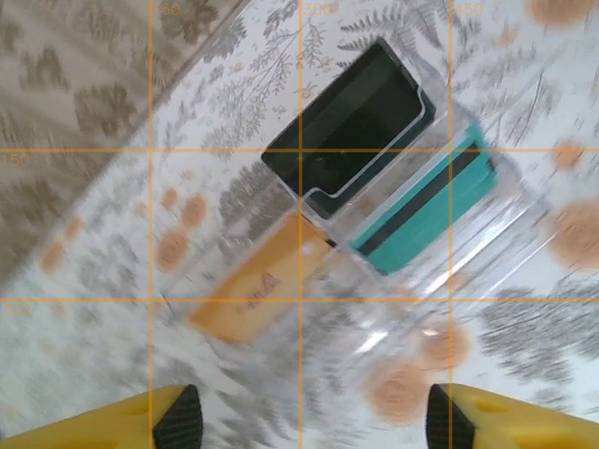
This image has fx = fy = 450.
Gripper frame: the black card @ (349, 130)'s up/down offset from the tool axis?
up: 1.9 cm
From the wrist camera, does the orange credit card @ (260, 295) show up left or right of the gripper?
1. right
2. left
2
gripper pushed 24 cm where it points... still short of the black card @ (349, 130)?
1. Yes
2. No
2
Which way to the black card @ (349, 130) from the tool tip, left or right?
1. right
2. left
1
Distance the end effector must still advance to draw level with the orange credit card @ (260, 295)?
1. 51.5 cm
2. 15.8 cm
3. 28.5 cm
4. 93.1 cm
2
